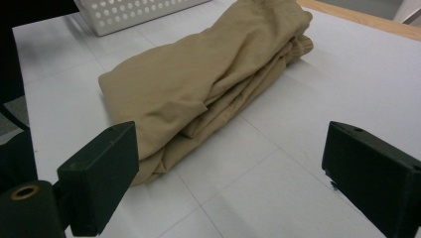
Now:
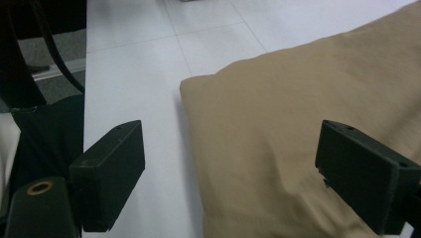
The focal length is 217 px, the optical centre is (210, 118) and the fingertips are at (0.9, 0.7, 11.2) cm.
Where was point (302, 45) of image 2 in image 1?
[180, 39]
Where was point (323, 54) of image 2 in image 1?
[195, 41]
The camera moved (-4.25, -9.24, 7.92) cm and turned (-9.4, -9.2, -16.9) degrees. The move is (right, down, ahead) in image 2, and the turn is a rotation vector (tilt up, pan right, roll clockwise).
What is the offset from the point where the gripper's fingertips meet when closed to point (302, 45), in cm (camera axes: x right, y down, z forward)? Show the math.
In image 1: (180, 39)
Lens distortion: small
Without the rotation = (180, 39) rotated by (9.4, 9.2, 16.9) degrees = (245, -4)
Shift in x = 245 - 302 = -57 px
Pixels from centre = 245 - 210 = 35 px
Depth = (focal length * move right - pixels from centre * move ahead) / shift = (217 * (-4.25) - 35 * 7.92) / (-57) = (-922.25 - 277.2) / (-57) = -1199.45 / (-57) = 21.0 cm
Right of the camera ≈ 9.1 cm
Down from the camera ≈ -7.2 cm
Offset = (right, down, depth) - fingertips = (9.1, -7.2, 21.0) - (0.9, 0.7, 11.2) = (8.2, -7.9, 9.8) cm
Between the fingers? no
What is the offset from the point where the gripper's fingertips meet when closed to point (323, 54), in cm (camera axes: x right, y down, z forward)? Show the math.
In image 1: (195, 41)
Lens distortion: small
Without the rotation = (195, 41) rotated by (9.4, 9.2, 16.9) degrees = (260, 2)
Shift in x = 260 - 323 = -63 px
Pixels from centre = 260 - 210 = 50 px
Depth = (focal length * move right - pixels from centre * move ahead) / shift = (217 * (-4.25) - 50 * 7.92) / (-63) = (-922.25 - 396) / (-63) = -1318.25 / (-63) = 20.9 cm
Right of the camera ≈ 11.0 cm
Down from the camera ≈ -6.3 cm
Offset = (right, down, depth) - fingertips = (11.0, -6.3, 20.9) - (0.9, 0.7, 11.2) = (10.1, -7.0, 9.7) cm
Between the fingers? no
